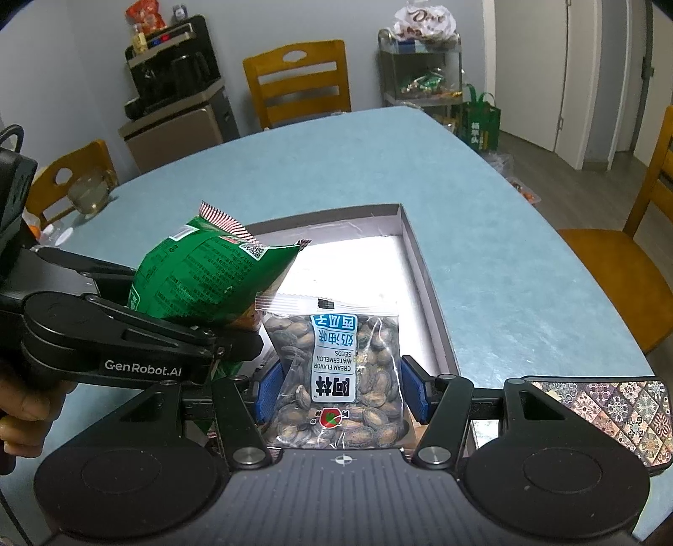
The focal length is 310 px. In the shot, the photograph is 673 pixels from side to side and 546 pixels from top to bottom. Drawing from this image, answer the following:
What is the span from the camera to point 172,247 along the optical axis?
0.440 ft

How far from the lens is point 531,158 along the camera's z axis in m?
2.00

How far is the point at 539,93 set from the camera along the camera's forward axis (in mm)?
1751

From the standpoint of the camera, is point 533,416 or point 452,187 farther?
point 452,187

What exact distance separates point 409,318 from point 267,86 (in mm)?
1273

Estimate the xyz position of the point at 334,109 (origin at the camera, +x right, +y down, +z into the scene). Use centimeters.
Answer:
(-5.4, -76.3, 119.9)

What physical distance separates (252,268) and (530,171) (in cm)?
234.0

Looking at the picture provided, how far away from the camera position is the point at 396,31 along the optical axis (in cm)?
95.2

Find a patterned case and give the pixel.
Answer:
[610, 412]

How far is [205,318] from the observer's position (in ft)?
0.43

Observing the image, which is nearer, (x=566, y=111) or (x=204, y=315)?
(x=204, y=315)

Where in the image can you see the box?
(422, 271)

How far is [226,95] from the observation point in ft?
3.89

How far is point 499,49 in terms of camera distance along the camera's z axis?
5.721ft

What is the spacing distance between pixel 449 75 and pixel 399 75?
26.0 centimetres

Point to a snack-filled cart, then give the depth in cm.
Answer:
(425, 72), 117.1 cm

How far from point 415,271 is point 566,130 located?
8.641 ft

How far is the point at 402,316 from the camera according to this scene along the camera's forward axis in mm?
239

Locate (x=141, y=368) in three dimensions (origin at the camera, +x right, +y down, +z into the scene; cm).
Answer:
(-7.6, 3.2, 9.3)

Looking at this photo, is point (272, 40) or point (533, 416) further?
point (272, 40)
